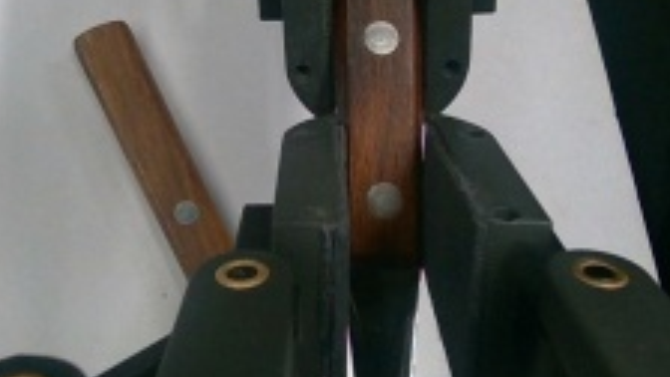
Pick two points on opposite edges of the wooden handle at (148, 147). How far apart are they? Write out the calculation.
Actual size ≈ 1.4 cm
Edges: (129, 157), (177, 133)
Apparent size = √((177 - 129)² + (157 - 133)²) = 54 px
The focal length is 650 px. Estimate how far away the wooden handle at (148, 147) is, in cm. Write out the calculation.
Depth = focal length · actual size / apparent size = 650 · 1.4 / 54 = 16.9 cm
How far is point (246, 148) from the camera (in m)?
0.181
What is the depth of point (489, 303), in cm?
7.4
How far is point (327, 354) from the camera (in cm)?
7.8
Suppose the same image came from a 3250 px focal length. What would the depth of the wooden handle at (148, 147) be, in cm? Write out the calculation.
Depth = focal length · actual size / apparent size = 3250 · 1.4 / 54 = 84.3 cm
